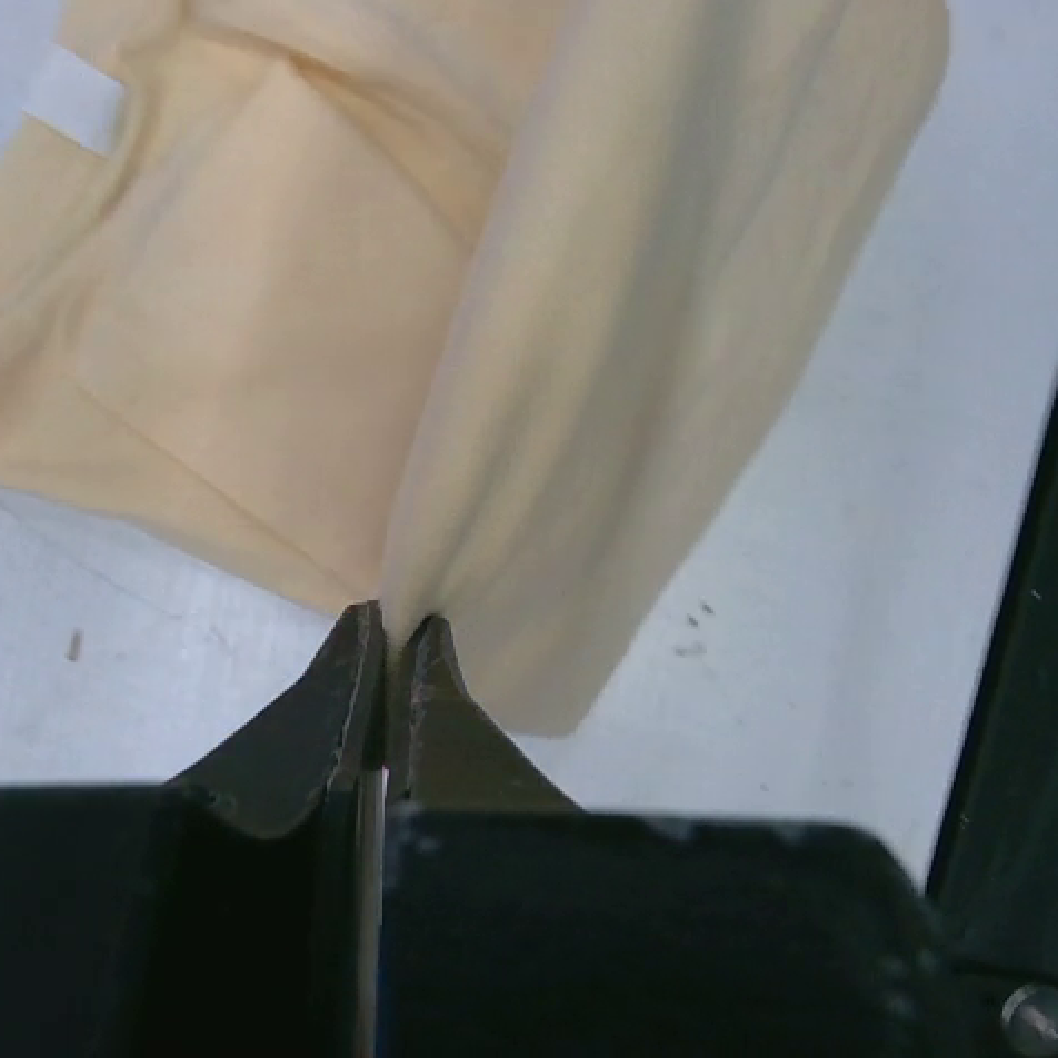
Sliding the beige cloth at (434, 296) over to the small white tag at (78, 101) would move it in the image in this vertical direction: up.
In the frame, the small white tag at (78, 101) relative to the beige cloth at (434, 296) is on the left.
